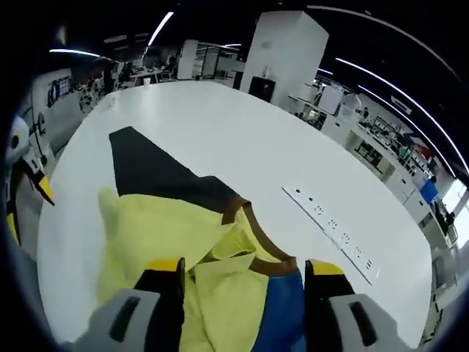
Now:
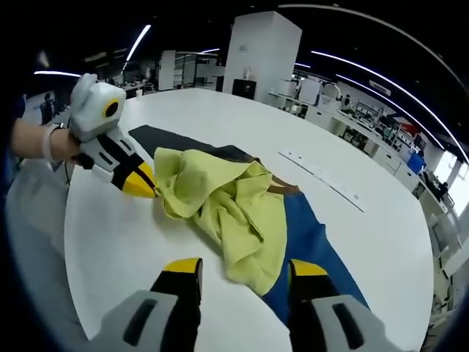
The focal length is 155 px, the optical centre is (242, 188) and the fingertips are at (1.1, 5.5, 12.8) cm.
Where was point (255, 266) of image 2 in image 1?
out of view
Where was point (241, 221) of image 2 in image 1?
[195, 316]
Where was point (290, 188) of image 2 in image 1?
[283, 264]
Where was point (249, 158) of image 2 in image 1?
[235, 200]
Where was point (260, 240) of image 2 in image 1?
[213, 350]
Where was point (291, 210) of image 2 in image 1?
[274, 302]
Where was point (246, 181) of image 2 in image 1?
[211, 266]
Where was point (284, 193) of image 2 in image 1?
[271, 273]
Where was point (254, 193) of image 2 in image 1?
[223, 278]
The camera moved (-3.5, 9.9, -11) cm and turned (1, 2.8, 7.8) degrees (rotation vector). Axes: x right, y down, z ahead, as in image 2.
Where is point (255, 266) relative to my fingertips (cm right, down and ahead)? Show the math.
Same point in image 1: out of view, so can't triangulate
Estimated depth ≈ 16.6 cm
Right of the camera ≈ 1.5 cm
Down from the camera ≈ 9.3 cm
From the fingertips = (right, down, depth) - fingertips = (1.5, 9.3, 16.6) - (1.1, 5.5, 12.8) = (0.4, 3.8, 3.8) cm
If I closed now, would that point be between the fingertips? no
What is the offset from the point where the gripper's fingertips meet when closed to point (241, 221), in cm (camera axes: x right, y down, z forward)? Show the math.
Same point in image 1: (195, 316)
Lens distortion: too large to triangulate
Estimated depth ≈ 22.2 cm
Right of the camera = (x - centre x) × depth / focal length = (241 - 242) × 22.2 / 155 = -0.1 cm
Down from the camera = (y - centre y) × depth / focal length = (221 - 188) × 22.2 / 155 = 4.7 cm
From the fingertips = (right, down, depth) - fingertips = (-0.1, 4.7, 22.2) - (1.1, 5.5, 12.8) = (-1.2, -0.8, 9.4) cm
If I closed now, would that point be between the fingertips? no
